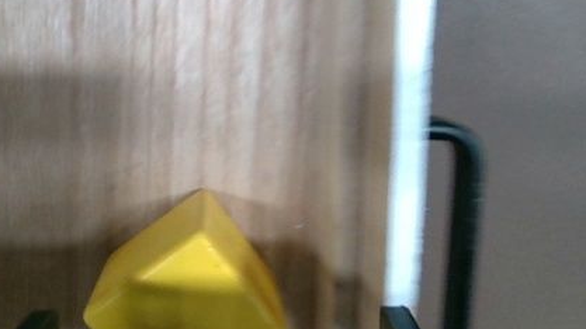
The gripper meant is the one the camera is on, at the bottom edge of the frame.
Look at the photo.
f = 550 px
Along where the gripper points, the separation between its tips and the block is 0.010 meters.
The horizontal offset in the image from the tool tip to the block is 0.012 meters to the left.
